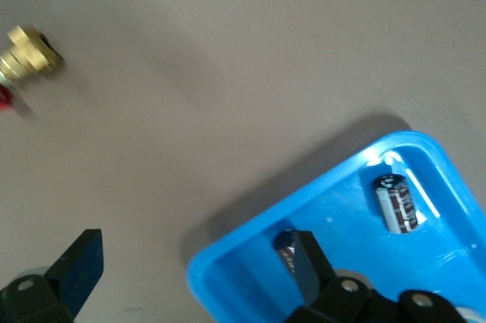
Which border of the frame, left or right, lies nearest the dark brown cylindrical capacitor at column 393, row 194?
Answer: Right
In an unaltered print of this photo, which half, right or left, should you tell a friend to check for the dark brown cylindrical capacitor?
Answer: Right
